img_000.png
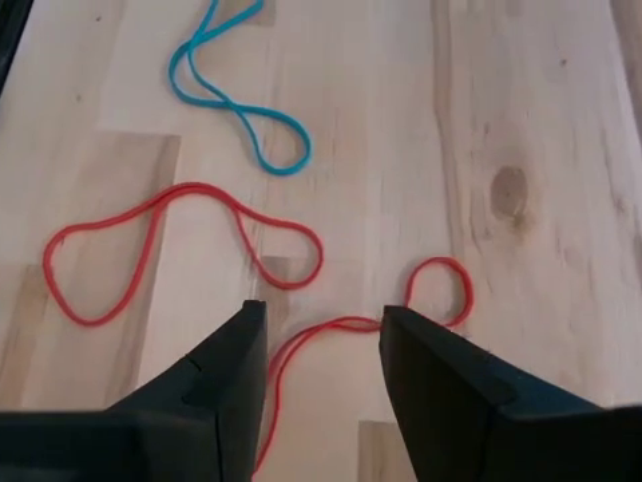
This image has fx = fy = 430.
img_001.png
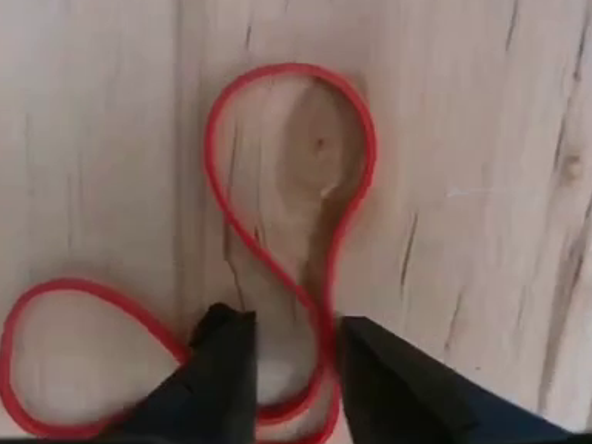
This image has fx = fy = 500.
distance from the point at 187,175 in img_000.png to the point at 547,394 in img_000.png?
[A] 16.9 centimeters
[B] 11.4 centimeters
A
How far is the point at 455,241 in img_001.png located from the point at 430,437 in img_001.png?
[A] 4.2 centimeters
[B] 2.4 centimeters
A
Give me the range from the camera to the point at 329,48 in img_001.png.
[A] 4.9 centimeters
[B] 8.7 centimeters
B
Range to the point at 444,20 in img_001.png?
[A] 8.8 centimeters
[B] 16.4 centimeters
A
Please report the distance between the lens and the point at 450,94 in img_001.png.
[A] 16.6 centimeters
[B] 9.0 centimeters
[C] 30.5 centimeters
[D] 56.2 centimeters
B
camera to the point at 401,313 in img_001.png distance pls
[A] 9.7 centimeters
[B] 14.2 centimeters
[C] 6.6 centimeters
A
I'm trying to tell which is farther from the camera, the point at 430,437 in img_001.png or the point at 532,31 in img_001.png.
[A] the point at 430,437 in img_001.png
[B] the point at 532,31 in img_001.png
B
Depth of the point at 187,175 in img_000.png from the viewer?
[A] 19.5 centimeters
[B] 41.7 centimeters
A
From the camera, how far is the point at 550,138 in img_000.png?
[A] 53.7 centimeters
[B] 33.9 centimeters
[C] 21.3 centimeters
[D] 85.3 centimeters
C
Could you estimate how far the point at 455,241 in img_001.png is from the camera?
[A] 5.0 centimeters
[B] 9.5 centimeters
B
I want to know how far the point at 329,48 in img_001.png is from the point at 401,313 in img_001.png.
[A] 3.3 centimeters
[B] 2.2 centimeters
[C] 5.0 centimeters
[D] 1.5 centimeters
C
